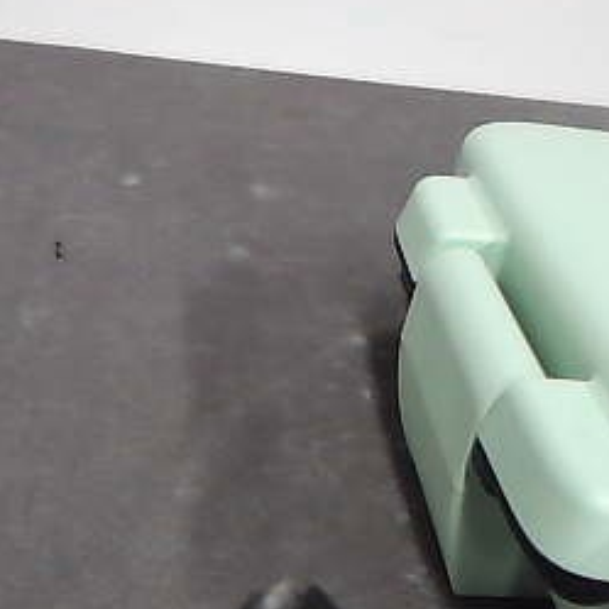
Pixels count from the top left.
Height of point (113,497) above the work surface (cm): 0.0
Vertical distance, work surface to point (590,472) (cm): 7.9
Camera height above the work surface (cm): 21.2
